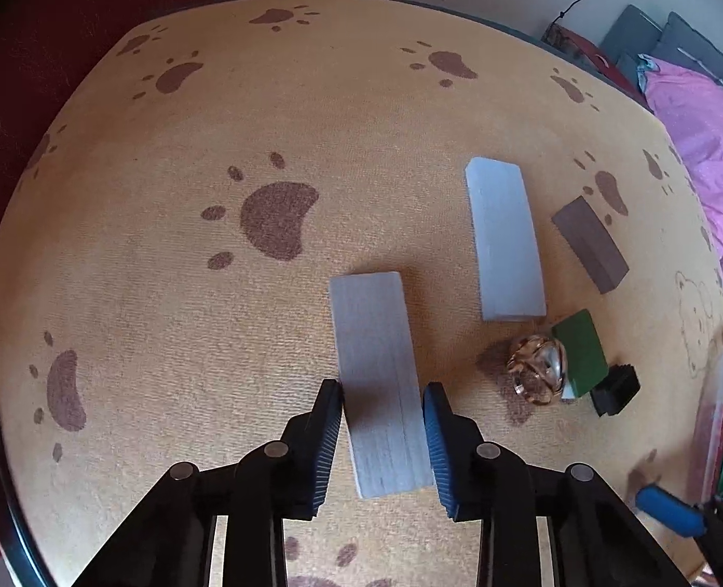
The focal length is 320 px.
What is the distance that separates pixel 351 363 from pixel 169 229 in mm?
116

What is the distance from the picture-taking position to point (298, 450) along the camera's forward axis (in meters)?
0.079

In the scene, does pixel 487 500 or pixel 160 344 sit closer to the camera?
pixel 487 500

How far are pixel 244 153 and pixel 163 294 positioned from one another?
8.7cm

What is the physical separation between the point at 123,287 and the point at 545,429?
23.0cm

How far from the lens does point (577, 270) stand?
16.3cm

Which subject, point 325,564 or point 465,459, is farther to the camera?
point 325,564

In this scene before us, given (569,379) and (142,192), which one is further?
(142,192)

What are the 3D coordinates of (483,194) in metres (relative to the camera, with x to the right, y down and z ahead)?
(0.062, -0.052, 0.151)

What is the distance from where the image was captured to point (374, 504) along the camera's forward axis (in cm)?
11.8

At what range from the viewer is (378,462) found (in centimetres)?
10.7

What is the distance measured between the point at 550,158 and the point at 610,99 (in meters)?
0.231

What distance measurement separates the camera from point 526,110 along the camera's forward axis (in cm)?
20.1

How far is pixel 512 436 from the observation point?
0.132 metres

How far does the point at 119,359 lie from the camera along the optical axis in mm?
122

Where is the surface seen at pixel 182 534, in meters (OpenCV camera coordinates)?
(-0.040, 0.050, 0.046)

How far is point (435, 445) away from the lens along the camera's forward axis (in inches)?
3.62
